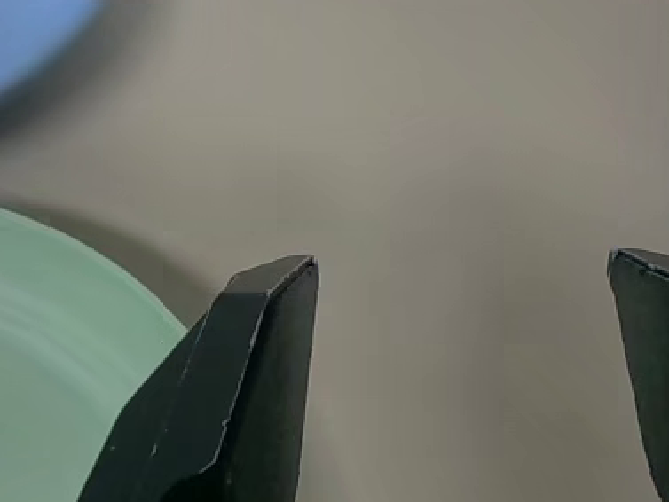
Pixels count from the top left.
- What distance is the spot at pixel column 15, row 339 from the camera at? Use millimetres.
- about 169mm
- what depth is the spot at pixel column 100, row 11 at
Use millimetres.
- about 221mm
- nearer the camera? the spot at pixel column 190, row 274 or the spot at pixel column 245, row 447
- the spot at pixel column 245, row 447
- Depth reading at the spot at pixel column 50, row 345? Use millimetres.
- about 169mm
- Estimate the real-world distance between the spot at pixel column 50, row 345 and the spot at pixel column 15, row 339. Use millimetres.
- about 8mm
- Kindly provide the distance between the spot at pixel column 309, row 194 and the spot at pixel column 190, row 274. Use millimetres.
- about 42mm
